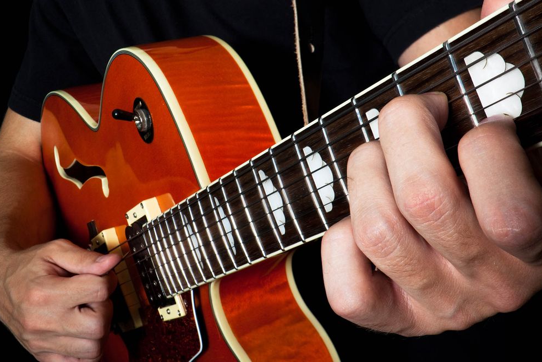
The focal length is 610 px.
Q1. Is it the white fret marker at (496, 84) or the fret at (324, 169) that's farther from the camera? Tell me briefly.
A1. The fret, by depth.

Q2. What's the white fret marker at (496, 84)'s width, in millimeters? Tell me briefly.
A2. 18 millimetres, roughly.

Q3. Length of the fret at (324, 169), in millimeters? Tell me briefly.
A3. Probably 49 millimetres.

